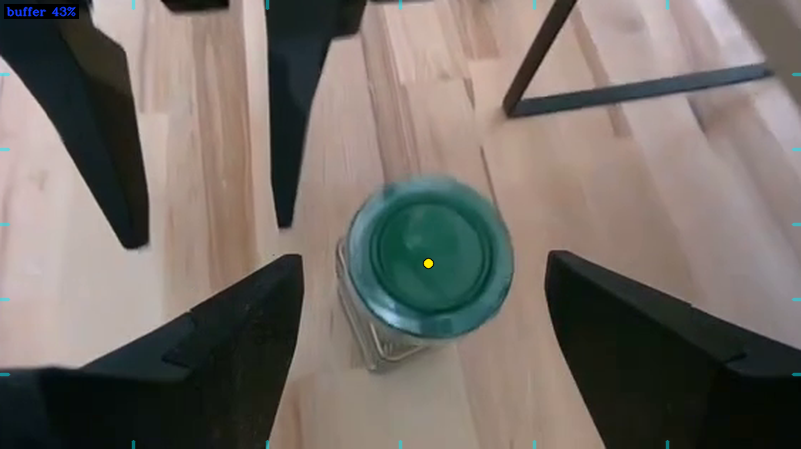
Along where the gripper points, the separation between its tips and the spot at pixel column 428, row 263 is 1.3 cm.
